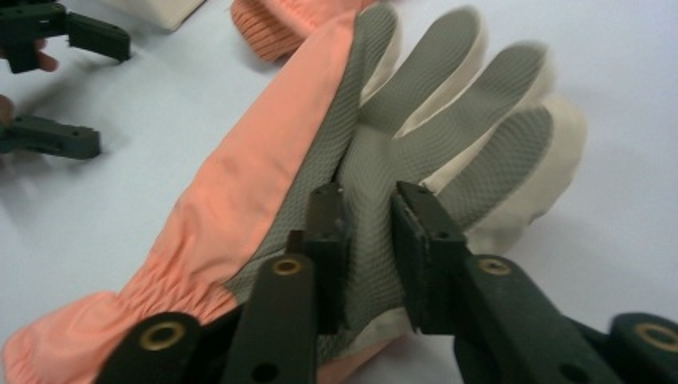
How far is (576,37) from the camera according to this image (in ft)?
0.56

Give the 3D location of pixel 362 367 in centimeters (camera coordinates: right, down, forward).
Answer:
(0.9, 6.5, 12.9)

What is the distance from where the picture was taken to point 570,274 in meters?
0.12

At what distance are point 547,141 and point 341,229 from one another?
0.178 ft

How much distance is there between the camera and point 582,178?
13.9 cm

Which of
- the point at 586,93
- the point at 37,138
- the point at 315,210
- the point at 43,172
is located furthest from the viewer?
the point at 43,172

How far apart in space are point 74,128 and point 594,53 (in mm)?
285

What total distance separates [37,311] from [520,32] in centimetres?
29.3

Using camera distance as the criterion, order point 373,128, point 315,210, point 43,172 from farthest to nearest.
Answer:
point 43,172
point 373,128
point 315,210

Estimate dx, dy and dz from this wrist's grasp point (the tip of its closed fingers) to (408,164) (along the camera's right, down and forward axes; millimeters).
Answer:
(14, -16, 3)

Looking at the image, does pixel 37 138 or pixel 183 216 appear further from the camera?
pixel 37 138

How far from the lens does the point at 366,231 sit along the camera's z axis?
0.315 feet

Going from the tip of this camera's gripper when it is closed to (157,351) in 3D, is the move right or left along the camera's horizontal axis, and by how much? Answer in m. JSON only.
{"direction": "left", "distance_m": 0.037}

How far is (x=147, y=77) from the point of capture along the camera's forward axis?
0.25 meters

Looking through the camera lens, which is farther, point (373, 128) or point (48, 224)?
point (48, 224)

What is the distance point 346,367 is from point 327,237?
0.164ft

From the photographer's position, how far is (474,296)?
0.06 metres

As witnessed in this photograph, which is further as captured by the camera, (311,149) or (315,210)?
(311,149)

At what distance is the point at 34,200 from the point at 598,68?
33.0cm

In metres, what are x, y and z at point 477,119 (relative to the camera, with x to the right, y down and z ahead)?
(0.040, -0.021, 0.101)

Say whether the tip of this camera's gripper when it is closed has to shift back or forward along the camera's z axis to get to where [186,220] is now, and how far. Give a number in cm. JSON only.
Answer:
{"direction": "forward", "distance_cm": 3.3}

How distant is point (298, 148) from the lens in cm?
11.2

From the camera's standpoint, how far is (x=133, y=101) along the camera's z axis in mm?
245

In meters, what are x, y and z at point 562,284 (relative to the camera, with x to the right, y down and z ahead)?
(0.081, 0.033, 0.124)

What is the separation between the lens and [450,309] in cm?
7.5

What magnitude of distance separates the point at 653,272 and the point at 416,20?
0.17 m

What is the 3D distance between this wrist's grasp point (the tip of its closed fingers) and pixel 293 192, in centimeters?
2.4
